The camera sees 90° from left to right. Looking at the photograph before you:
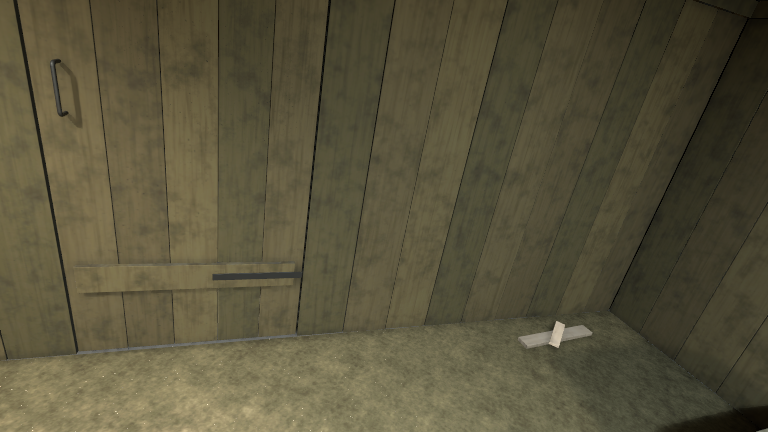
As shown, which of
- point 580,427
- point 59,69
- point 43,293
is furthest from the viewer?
point 580,427

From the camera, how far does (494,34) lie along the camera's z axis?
4.916 feet

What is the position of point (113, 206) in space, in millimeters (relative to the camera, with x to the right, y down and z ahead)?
(-937, -33, 1335)

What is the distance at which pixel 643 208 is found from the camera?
2.197m

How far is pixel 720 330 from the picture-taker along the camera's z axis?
6.328ft

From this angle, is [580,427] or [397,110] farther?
[580,427]

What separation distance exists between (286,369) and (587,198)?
5.581 ft

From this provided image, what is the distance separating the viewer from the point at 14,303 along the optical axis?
1.367 meters

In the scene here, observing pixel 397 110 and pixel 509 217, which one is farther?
pixel 509 217

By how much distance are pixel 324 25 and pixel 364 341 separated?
1.371 metres

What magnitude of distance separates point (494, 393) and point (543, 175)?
3.386ft

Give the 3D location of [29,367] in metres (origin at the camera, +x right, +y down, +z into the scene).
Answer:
(-1.315, 0.562, 1.430)

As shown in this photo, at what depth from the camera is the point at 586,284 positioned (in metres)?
2.324

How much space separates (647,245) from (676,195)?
0.329 meters

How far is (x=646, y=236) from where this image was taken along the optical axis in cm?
229.0

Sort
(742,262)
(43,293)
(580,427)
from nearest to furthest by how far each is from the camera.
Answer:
1. (43,293)
2. (580,427)
3. (742,262)

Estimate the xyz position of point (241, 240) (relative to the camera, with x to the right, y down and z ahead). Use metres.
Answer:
(-0.566, 0.097, 1.531)

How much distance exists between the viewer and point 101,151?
49.41 inches

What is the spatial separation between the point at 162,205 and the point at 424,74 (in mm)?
1079

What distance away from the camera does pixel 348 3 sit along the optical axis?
129.7 centimetres

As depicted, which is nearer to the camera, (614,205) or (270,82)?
(270,82)

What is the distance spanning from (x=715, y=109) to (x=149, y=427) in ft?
9.402

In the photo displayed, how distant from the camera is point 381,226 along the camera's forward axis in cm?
170.4
